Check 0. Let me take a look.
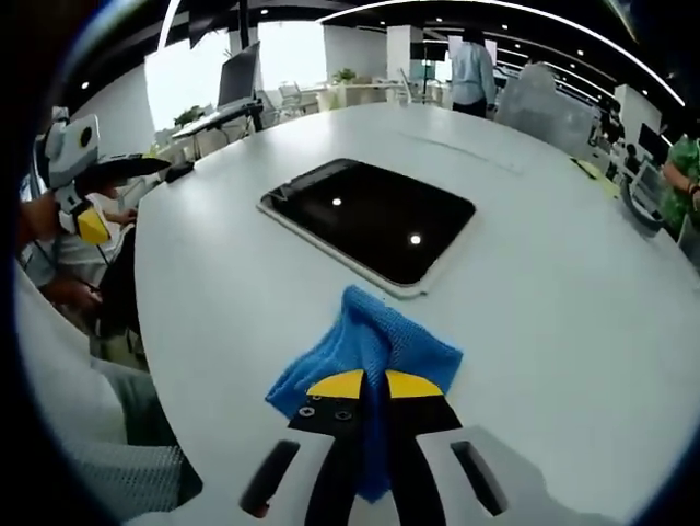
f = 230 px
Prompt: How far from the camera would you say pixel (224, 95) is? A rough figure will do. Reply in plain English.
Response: It's about 629 mm away.

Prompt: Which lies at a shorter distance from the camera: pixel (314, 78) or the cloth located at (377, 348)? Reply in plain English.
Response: Looks like the cloth located at (377, 348).

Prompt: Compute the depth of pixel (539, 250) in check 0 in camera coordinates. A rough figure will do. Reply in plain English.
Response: Somewhere near 200 mm.

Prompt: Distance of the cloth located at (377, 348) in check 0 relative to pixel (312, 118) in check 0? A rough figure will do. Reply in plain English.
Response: About 840 mm, straight-line.

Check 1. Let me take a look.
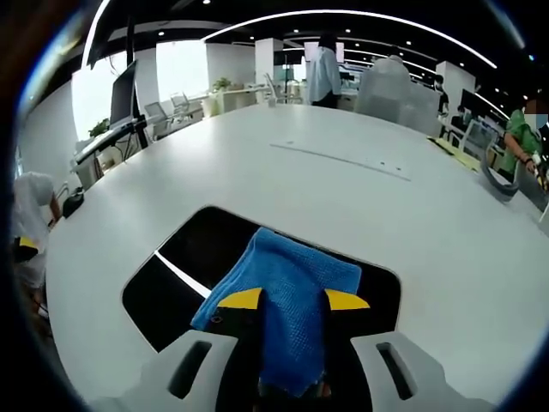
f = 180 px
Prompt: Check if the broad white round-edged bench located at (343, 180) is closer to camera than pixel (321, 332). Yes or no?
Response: No.

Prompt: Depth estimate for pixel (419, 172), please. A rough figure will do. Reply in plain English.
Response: I'd say 299 mm.

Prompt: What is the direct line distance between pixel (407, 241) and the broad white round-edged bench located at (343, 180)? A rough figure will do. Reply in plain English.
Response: approx 132 mm

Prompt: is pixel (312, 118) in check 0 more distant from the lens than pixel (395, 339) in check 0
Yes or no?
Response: Yes.

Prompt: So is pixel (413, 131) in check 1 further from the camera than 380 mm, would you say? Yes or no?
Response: Yes.

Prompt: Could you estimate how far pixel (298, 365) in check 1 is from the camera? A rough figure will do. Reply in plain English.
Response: Maybe 77 mm.

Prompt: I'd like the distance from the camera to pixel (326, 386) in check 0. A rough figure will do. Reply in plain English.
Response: I'd say 93 mm.

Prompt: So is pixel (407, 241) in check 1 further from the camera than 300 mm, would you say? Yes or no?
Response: No.

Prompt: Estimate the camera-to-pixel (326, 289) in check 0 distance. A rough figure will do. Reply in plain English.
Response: It's roughly 177 mm from the lens.

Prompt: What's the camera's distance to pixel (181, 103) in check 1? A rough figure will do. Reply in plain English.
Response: Pixel (181, 103) in check 1 sits about 2859 mm away.

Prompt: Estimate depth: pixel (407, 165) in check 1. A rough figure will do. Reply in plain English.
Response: 319 mm, roughly.

